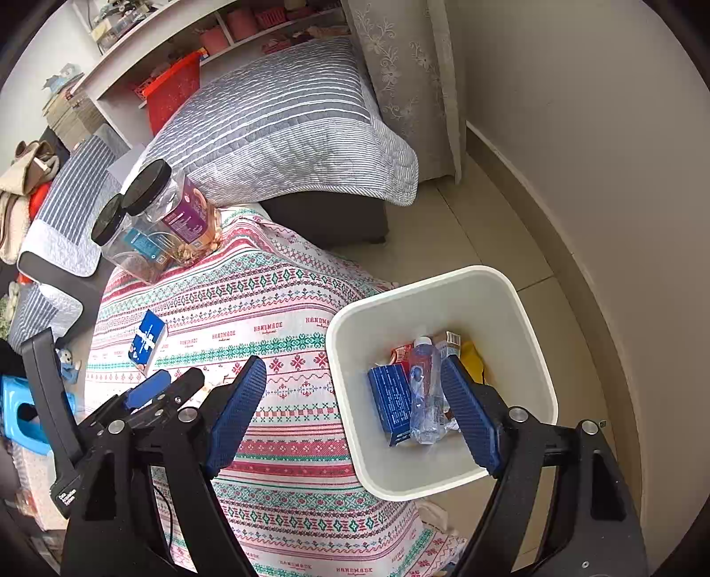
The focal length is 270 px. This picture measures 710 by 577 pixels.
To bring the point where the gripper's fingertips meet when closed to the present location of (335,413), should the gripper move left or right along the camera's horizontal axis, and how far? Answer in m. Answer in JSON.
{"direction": "left", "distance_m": 0.022}

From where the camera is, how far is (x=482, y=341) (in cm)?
37.9

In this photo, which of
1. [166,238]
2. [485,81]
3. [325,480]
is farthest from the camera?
[485,81]

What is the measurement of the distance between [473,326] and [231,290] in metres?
0.353

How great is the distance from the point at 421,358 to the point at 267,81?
0.594m

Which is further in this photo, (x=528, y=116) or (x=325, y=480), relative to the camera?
(x=528, y=116)

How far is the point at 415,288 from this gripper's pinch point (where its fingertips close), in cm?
18.8

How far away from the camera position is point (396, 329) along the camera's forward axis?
0.377 meters

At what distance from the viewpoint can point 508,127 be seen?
0.489 metres

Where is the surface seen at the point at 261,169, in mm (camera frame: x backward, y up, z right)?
(-374, 185, -144)

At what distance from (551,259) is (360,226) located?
0.455 m

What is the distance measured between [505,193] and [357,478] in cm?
72.0

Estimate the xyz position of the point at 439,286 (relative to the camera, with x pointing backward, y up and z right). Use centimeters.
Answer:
(-30.2, 0.4, 9.7)

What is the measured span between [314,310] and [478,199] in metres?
0.561

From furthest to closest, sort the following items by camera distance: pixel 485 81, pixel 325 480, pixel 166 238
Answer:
pixel 485 81 → pixel 166 238 → pixel 325 480

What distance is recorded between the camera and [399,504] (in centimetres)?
27.7

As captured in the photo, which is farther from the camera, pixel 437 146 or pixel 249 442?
pixel 437 146

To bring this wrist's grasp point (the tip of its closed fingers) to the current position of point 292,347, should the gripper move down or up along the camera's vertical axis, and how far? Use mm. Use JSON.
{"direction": "down", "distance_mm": 30}

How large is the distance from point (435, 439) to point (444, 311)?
220 millimetres

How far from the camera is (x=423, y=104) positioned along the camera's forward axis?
0.452m

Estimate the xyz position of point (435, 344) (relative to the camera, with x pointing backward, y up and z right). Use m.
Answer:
(-0.433, -0.091, 0.134)

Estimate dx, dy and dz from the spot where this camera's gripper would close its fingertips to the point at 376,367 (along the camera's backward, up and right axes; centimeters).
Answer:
(-32.7, -9.6, 3.6)

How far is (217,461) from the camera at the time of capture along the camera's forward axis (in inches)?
2.27

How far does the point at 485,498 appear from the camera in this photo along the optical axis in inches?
14.59

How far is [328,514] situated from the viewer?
21.7cm

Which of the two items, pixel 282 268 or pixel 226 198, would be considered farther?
pixel 226 198

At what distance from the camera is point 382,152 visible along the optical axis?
36.7 centimetres
